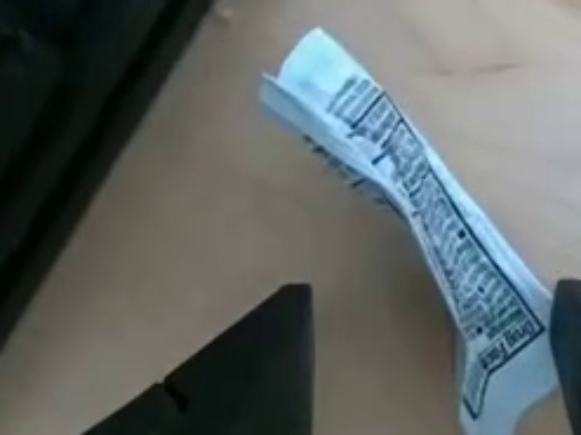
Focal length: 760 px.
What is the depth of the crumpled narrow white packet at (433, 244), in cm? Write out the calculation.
Physical span: about 6.3 cm
Endpoints: (309, 33), (531, 410)
Span in the image = sqrt((531 - 309)^2 + (410 - 33)^2) = 438 px
Distance from the camera = focal length * physical span / span in the image = 760 * 6.3 / 438 = 10.9 cm
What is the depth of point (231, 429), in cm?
6.6
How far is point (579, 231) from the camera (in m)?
0.109
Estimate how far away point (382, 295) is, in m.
0.110
